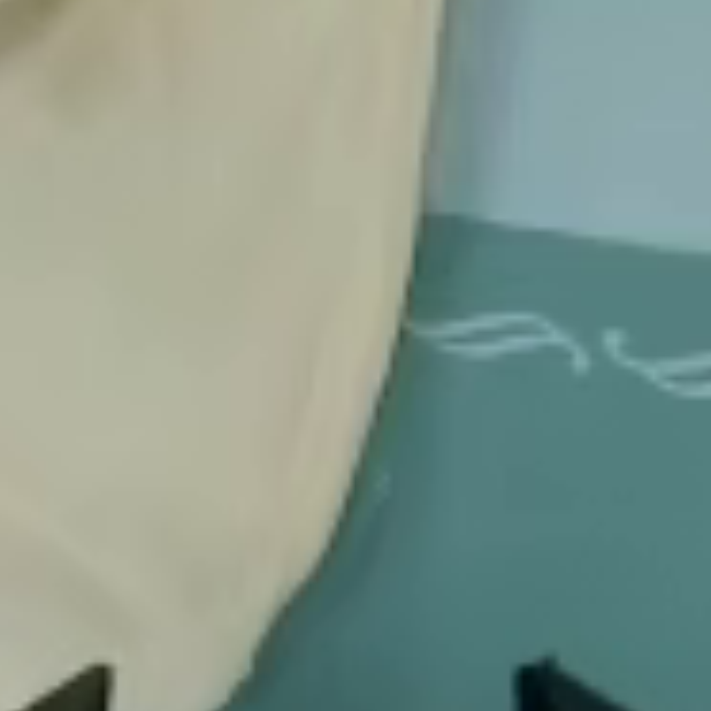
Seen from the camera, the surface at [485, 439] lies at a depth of 11.4 inches.
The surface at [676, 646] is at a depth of 11.5 inches.
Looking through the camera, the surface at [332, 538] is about 12.4 inches away.
